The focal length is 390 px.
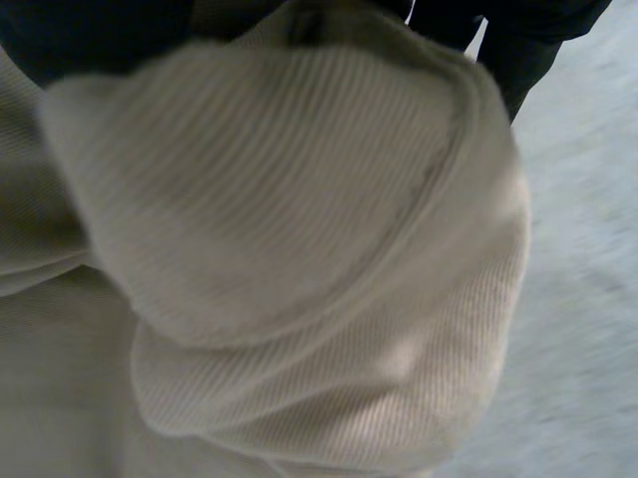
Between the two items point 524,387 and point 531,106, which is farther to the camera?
point 531,106

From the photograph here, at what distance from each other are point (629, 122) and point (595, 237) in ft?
0.675

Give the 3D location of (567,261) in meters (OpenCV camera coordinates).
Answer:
(0.341, 0.035, 0.528)

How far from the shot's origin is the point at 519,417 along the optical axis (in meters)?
0.469

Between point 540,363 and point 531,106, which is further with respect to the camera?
point 531,106

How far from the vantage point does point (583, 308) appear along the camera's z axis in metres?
0.504

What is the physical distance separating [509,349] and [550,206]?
8.49 inches

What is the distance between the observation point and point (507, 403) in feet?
1.561

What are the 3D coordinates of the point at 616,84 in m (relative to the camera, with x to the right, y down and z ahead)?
(0.480, -0.242, 0.620)

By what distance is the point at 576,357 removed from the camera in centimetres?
48.4

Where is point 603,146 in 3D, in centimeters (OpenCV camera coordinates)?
(43.1, -13.4, 58.3)

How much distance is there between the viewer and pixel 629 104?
0.604 meters

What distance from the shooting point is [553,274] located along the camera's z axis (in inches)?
20.63

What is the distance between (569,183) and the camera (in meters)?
0.568

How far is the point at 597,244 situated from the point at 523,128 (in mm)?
205

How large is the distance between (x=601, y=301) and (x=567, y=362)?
0.095 metres

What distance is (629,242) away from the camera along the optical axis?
526 mm

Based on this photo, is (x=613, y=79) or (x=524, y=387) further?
(x=613, y=79)

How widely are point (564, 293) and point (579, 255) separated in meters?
0.059

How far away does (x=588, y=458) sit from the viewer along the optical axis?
0.445 metres
